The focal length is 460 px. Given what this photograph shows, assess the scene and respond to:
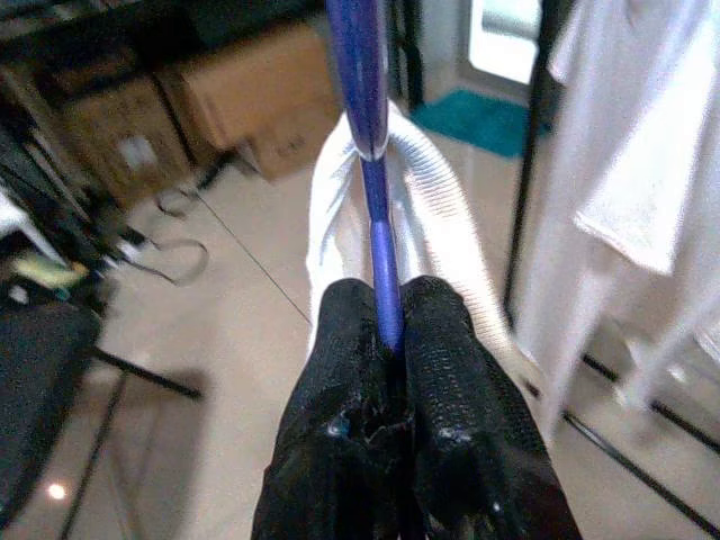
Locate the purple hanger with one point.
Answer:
(362, 101)

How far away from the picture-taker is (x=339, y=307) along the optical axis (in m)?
0.087

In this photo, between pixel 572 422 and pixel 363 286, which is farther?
pixel 572 422

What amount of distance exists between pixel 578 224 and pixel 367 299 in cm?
48.9

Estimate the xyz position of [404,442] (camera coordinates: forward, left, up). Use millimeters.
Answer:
(64, -6, -25)

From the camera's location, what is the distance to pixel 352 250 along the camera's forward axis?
0.422 feet

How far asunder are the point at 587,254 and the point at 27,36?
51.41 inches

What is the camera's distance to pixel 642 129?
0.427m

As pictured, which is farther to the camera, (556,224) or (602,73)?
(556,224)

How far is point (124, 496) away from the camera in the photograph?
3.119 feet

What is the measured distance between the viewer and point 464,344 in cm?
7.1

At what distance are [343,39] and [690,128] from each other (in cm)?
44.7

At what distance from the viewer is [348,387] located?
0.064 m

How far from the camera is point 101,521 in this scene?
3.032 feet

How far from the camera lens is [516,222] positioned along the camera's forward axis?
32.63 inches

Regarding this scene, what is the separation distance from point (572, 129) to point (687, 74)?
27.7cm

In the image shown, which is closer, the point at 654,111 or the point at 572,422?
the point at 654,111

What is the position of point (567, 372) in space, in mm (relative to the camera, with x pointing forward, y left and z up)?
(714, -324, -173)

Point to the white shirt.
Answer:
[433, 215]
